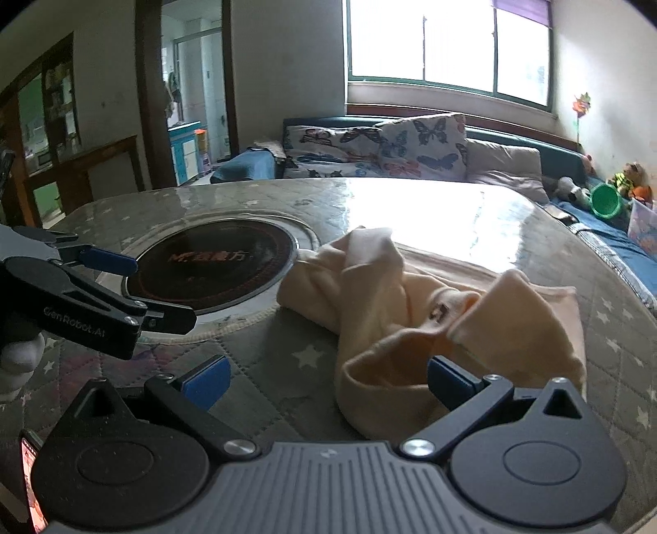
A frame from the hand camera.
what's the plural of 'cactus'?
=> cacti or cactuses
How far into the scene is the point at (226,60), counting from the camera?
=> About 64.8 inches.
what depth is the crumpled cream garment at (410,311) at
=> About 8.8 inches.
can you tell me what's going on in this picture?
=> a black gripper is reaching toward a crumpled cream cloth on a round table in a living room, with another gripper at the left and a blue couch with pillows behind.
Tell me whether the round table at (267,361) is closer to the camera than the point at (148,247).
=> Yes.
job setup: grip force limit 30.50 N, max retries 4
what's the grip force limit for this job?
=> 30.50 N
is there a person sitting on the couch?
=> no, nobody is sitting on it.
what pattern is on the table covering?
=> it has white stars scattered over a grey background.
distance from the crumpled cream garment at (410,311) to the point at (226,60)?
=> About 89.9 inches.
